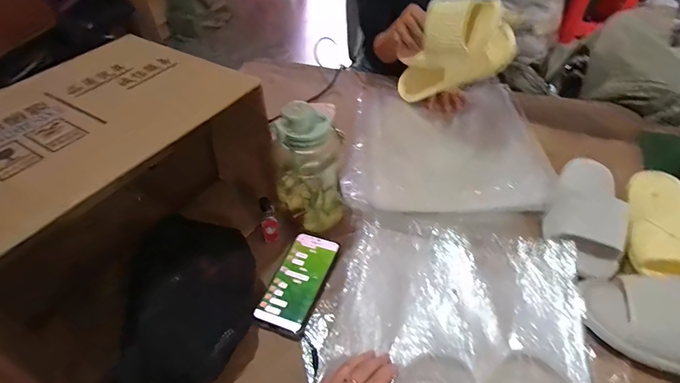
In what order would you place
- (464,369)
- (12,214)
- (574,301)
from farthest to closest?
(574,301)
(464,369)
(12,214)

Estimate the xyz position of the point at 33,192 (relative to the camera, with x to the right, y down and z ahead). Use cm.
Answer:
(-30.8, 0.1, 39.1)

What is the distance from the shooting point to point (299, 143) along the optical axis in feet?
1.723

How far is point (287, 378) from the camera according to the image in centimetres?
49.9

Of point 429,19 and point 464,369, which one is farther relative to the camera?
point 429,19

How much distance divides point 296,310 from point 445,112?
0.558 m

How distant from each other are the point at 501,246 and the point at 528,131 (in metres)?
0.333

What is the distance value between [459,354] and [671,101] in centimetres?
72.3

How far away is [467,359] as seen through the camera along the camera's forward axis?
490mm

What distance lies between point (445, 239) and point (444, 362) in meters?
0.188

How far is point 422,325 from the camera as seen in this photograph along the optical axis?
0.524 m

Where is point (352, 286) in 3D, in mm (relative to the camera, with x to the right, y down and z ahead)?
(17, 136, 555)

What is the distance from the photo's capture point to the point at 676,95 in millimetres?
795

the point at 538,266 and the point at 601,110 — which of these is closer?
the point at 538,266

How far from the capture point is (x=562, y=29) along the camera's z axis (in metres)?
2.256

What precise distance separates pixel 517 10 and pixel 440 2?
1.773 m

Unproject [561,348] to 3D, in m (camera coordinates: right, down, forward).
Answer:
(0.279, 0.197, 0.488)

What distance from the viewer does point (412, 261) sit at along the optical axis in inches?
22.90

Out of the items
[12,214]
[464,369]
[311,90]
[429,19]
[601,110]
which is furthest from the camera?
[311,90]

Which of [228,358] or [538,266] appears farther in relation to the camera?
[538,266]

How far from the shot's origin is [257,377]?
0.495m

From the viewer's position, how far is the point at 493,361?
487mm

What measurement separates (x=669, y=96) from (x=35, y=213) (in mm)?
1093
